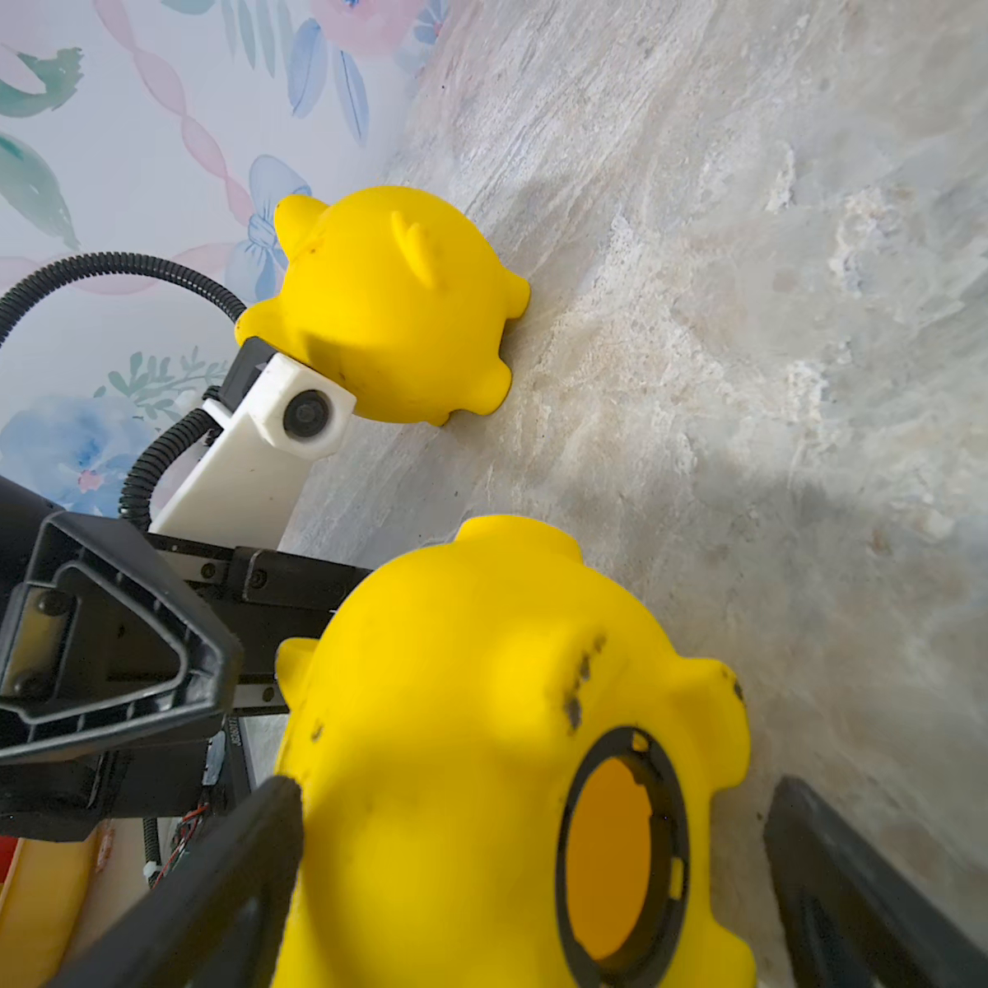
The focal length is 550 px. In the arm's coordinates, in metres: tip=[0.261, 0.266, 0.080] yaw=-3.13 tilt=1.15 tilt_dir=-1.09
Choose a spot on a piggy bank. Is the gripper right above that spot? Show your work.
Piggy bank: pixel (398, 300)
Spot straight below the gripper: (545, 809)
Offset right in the image ≈ -0.086 m
Offset up in the image ≈ 0.174 m
Image right, in the arm's axes = (cos(yaw), sin(yaw)) = (cos(-3.13), sin(-3.13)) = (-1.000, -0.012)
Image up, in the arm's axes = (-sin(yaw), cos(yaw)) = (0.012, -1.000)
Move = offset right × image right + offset up × image up = -0.086 × (-1.000, -0.012) + 0.174 × (0.012, -1.000) = (0.088, -0.173) m
Target = tip + move = (0.261, 0.266) + (0.088, -0.173) = (0.349, 0.093) m
Length of the move = √(0.088² + (-0.173)²) = 0.194 m
Lined up (within 0.02 m)? 0.194 ≥ 0.02, so no
